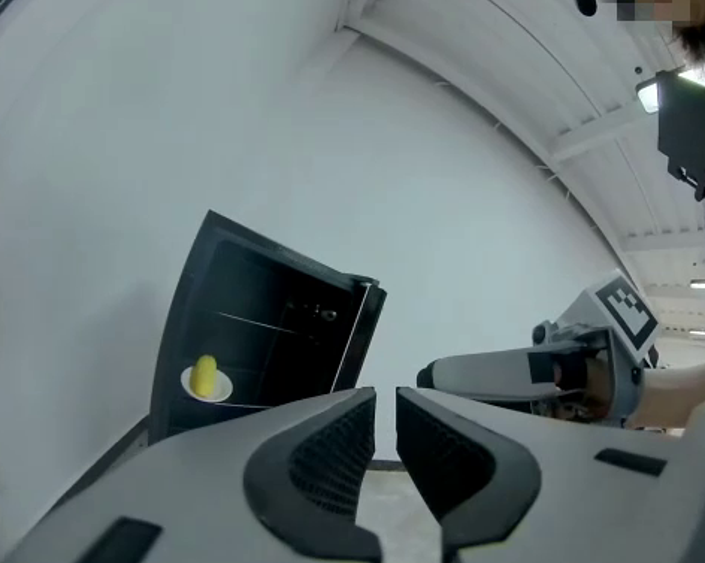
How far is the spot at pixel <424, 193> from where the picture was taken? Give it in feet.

I'd estimate 4.4 feet.

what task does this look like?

probably handling items in an open black cabinet

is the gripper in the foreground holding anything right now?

No, its jaws are apart with nothing visible between them.

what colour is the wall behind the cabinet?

white or light grey

